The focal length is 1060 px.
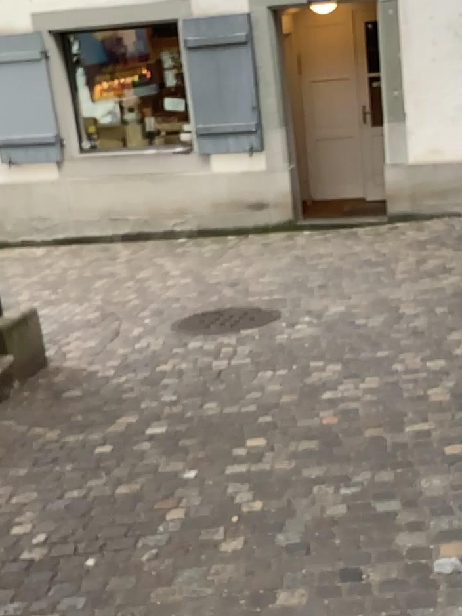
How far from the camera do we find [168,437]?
15.2 ft

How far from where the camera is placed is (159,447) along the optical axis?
452 centimetres

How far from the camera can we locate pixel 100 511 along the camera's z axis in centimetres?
394

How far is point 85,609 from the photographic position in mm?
3186

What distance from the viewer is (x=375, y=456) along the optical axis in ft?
13.3
